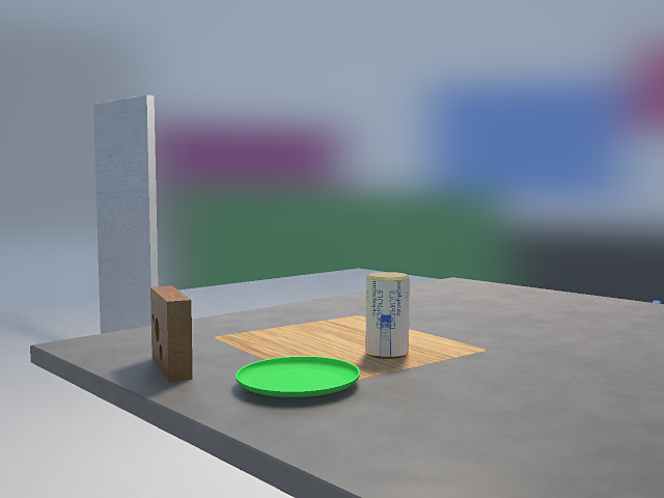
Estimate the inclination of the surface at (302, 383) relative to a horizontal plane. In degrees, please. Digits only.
0
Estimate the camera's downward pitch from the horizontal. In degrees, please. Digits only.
6
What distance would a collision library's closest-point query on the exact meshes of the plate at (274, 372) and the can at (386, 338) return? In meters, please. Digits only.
0.083
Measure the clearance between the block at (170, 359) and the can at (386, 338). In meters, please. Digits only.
0.257
